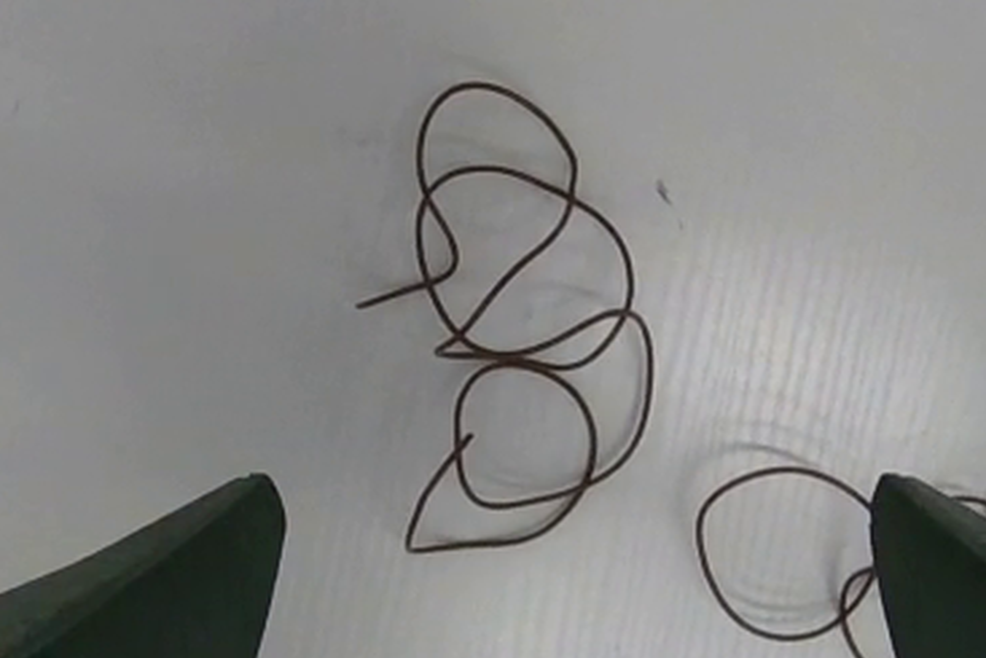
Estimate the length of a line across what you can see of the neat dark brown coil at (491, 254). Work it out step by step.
Real span: about 13.0 cm
Endpoints: (458, 83), (546, 534)
Span in the image = sqrt((546 - 458)^2 + (534 - 83)^2) = 460 px
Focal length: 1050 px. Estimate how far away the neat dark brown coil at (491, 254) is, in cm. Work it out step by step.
Distance = focal length * real span / span in the image = 1050 * 13.0 / 460 = 29.7 cm
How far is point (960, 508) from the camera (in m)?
0.12
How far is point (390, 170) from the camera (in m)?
0.29
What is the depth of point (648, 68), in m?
0.29
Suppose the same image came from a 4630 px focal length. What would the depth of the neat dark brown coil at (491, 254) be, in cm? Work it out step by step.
Distance = focal length * real span / span in the image = 4630 * 13.0 / 460 = 130.8 cm
